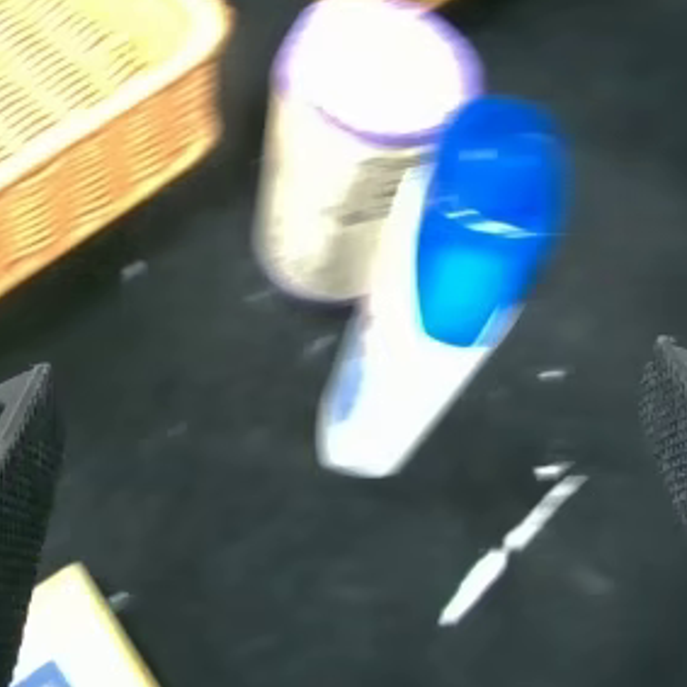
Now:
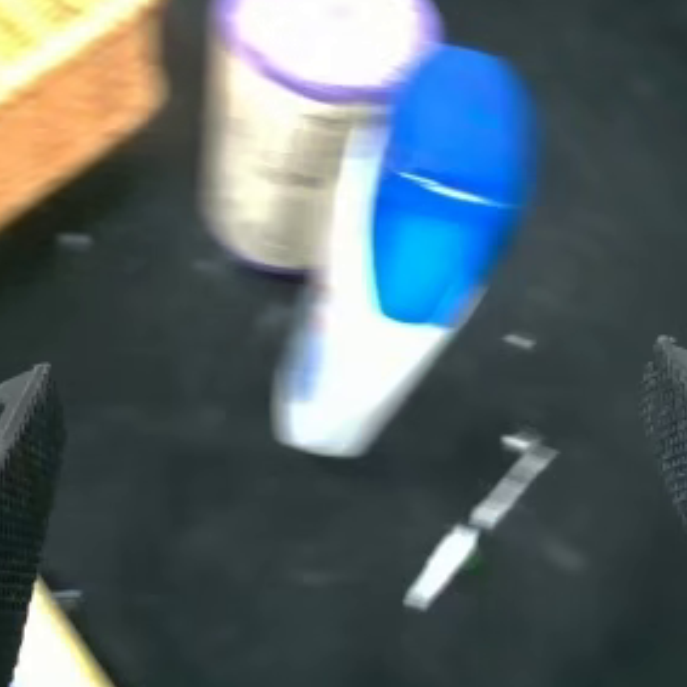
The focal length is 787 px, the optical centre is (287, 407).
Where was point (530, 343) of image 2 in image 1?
[560, 373]
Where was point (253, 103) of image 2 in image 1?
[310, 149]
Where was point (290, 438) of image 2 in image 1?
[330, 460]
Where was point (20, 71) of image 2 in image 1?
[93, 116]
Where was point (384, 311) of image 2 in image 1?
[429, 333]
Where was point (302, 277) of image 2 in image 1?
[351, 308]
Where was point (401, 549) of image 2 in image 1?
[433, 568]
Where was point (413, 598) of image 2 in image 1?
[446, 617]
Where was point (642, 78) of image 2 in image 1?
[671, 128]
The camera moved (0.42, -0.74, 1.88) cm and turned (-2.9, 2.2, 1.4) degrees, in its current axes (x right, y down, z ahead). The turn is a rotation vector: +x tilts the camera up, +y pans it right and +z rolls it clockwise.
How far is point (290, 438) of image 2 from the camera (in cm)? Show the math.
Match in image 1: (330, 460)
Lens distortion: small
Without the rotation = (330, 460) rotated by (2.9, -2.2, -1.4) degrees = (300, 419)
Parallax in y = 419 - 438 = -19 px
Pixels from centre = 419 - 407 = 12 px
Depth = (focal length * move down - pixels from centre * move ahead) / parallax = (787 * (-0.74) - 12 * 1.88) / (-19) = (-582.38 - 22.56) / (-19) = -604.94 / (-19) = 31.8 cm
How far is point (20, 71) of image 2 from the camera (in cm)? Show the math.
Match in image 1: (93, 116)
Lens distortion: small
Without the rotation = (93, 116) rotated by (2.9, -2.2, -1.4) degrees = (48, 72)
Parallax in x = 48 - 20 = 28 px
Pixels from centre = 48 - 287 = -239 px
Depth = (focal length * move right - pixels from centre * move ahead) / parallax = (787 * 0.42 - (-239) * 1.88) / 28 = (330.54 - (-449.32)) / 28 = 779.86 / 28 = 27.9 cm
